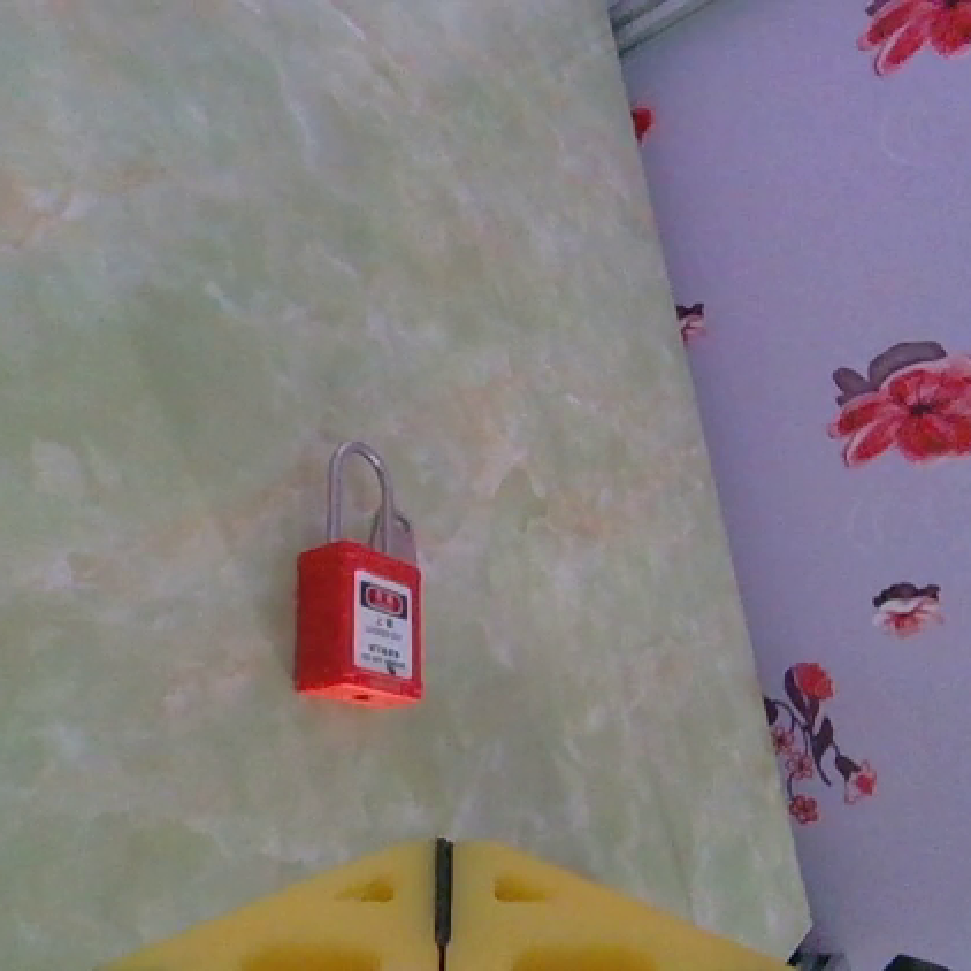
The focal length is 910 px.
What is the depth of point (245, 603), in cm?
26.4
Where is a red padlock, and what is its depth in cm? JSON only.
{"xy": [360, 656], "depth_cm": 26.9}
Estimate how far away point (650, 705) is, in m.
0.476
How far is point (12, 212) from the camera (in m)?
0.230
